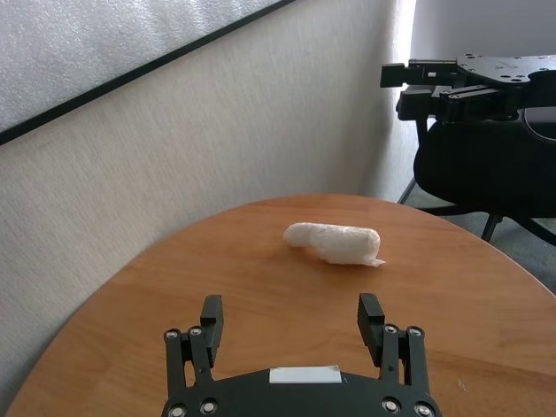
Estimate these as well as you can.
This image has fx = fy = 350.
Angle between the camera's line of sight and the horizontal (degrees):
37
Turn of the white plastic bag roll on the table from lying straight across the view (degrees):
22
